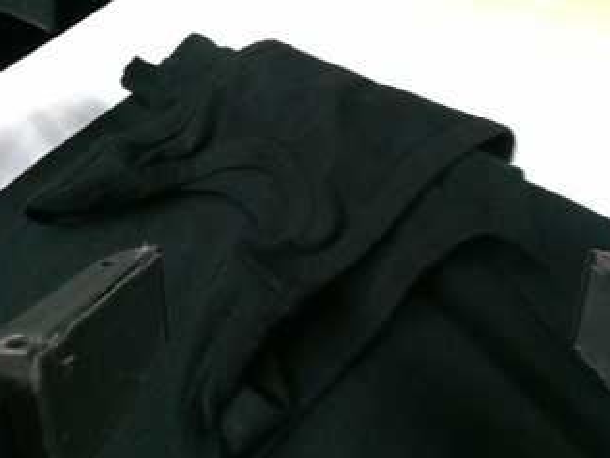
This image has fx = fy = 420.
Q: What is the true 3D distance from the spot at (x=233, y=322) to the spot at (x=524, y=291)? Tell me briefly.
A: Straight-line distance, the spot at (x=233, y=322) to the spot at (x=524, y=291): 112 millimetres.
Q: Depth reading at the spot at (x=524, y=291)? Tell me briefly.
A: In this image, the depth of the spot at (x=524, y=291) is roughly 154 millimetres.
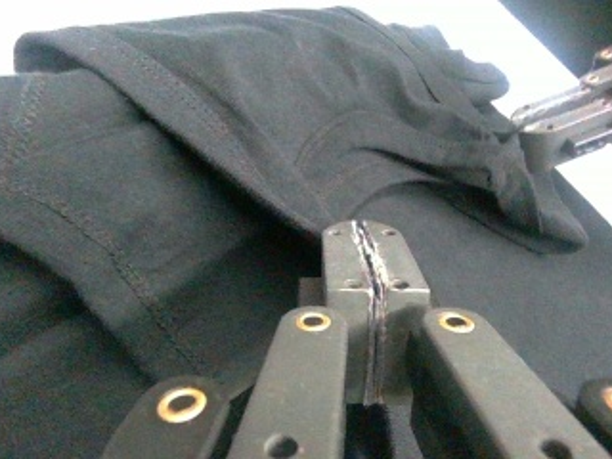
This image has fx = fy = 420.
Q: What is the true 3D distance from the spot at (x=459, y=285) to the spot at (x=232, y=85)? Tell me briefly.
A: Straight-line distance, the spot at (x=459, y=285) to the spot at (x=232, y=85): 132 millimetres.
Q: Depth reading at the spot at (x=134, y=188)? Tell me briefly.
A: In this image, the depth of the spot at (x=134, y=188) is roughly 111 millimetres.
